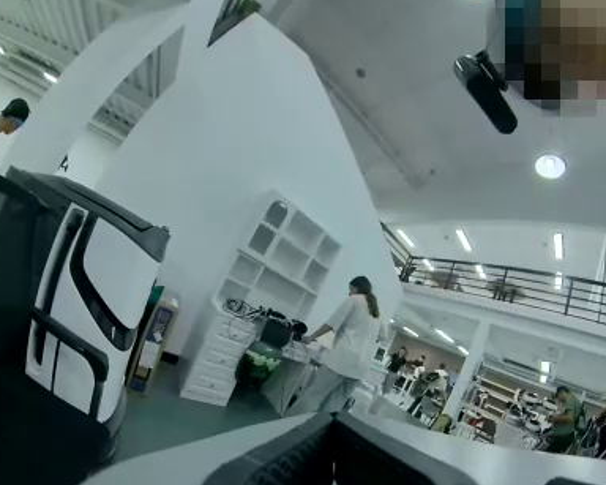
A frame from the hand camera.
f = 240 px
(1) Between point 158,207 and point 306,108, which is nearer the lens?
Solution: point 158,207
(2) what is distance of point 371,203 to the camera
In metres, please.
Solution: 3.07 metres
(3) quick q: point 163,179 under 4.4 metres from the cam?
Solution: yes
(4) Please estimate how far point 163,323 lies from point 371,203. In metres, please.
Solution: 2.67 metres
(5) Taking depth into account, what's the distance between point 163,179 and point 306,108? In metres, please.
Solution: 1.64 metres
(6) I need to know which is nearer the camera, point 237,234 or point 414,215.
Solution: point 237,234
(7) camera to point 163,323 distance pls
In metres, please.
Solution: 1.35 metres
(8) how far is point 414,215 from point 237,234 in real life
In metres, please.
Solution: 5.67 metres
